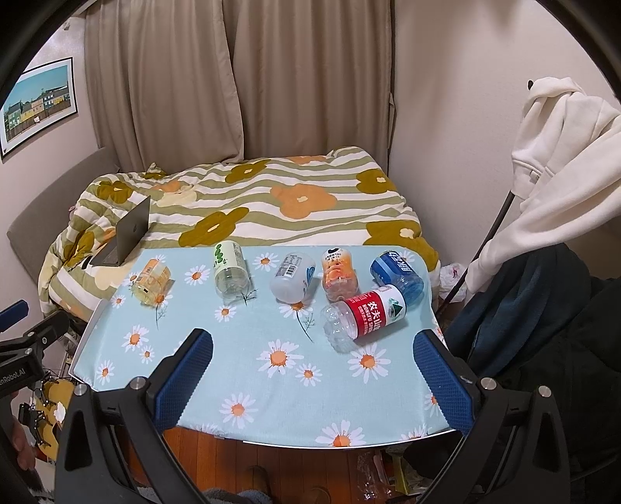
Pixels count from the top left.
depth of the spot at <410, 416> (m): 0.260
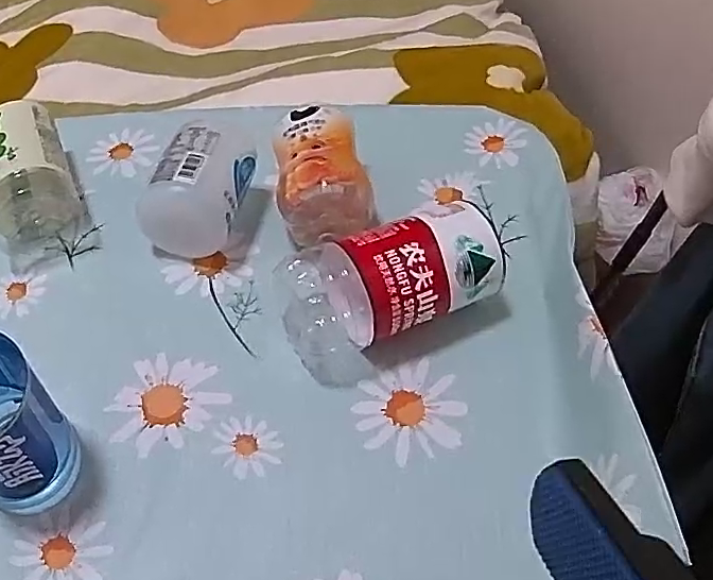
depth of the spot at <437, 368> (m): 0.380
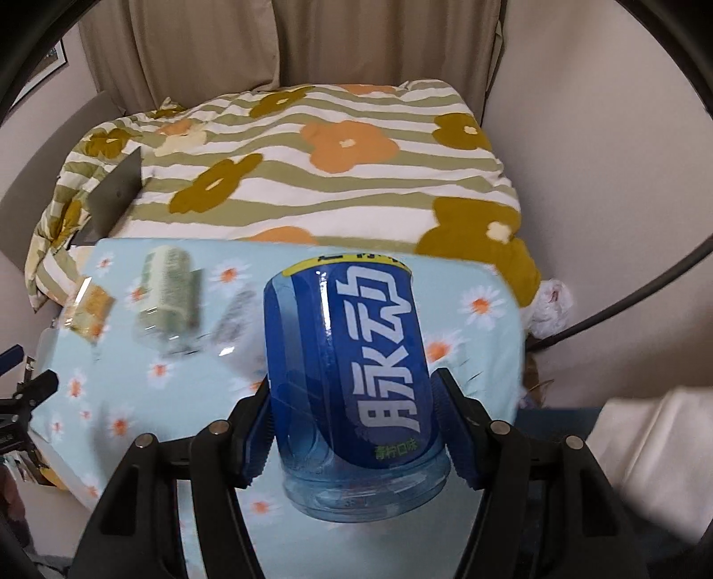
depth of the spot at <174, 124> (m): 0.828
